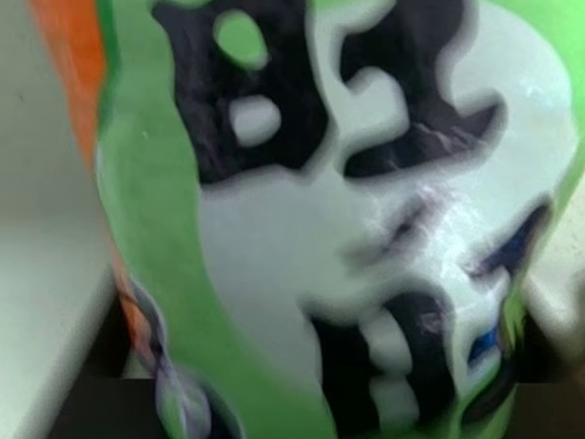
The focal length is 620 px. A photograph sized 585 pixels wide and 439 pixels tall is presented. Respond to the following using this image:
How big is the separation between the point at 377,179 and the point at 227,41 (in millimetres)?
17

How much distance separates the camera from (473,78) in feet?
0.17

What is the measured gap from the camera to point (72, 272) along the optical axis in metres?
0.13

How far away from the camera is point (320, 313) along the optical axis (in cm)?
5.6

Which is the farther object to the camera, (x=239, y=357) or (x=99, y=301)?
(x=99, y=301)

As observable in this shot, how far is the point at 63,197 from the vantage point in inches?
4.69

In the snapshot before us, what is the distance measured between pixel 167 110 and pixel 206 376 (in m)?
0.03

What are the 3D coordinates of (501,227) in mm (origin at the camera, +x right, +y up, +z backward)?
(18, -1, -56)

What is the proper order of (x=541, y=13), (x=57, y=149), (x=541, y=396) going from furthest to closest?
(x=57, y=149), (x=541, y=396), (x=541, y=13)

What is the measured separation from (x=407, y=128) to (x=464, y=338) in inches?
0.81

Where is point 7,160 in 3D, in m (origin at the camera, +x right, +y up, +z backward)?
(-0.055, 0.011, -0.115)

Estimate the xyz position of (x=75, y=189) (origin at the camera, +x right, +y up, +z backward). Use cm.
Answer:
(-4.3, 0.6, -11.9)

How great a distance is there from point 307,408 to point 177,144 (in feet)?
0.09

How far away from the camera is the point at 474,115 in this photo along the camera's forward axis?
5.2 centimetres

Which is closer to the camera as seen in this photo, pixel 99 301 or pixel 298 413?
pixel 298 413

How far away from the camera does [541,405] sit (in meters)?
0.08

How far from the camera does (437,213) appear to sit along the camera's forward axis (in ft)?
0.18

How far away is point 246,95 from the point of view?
2.03 inches

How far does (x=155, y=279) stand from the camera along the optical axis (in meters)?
0.06

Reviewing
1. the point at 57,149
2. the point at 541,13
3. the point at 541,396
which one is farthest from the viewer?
the point at 57,149
